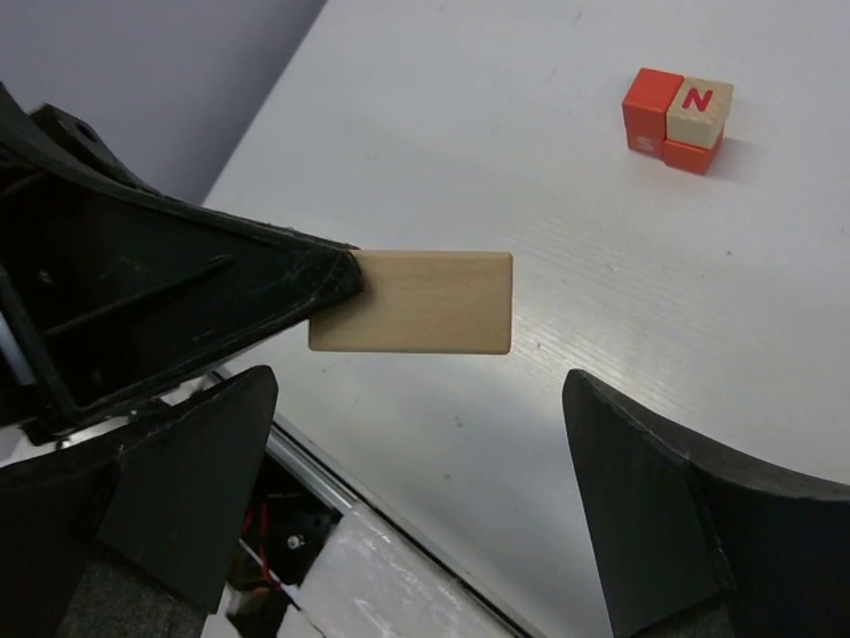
In image coordinates where x increases rightward, what sign, positive or negative, does the horizontal displacement from the pale tan wooden block at (426, 302) to the red-orange wooden block at (654, 89) have?

Positive

Using only one horizontal arrow key, which one, left or right, walks a crosshair from the pale tan wooden block at (426, 302) onto the red-orange wooden block at (654, 89)?

Right

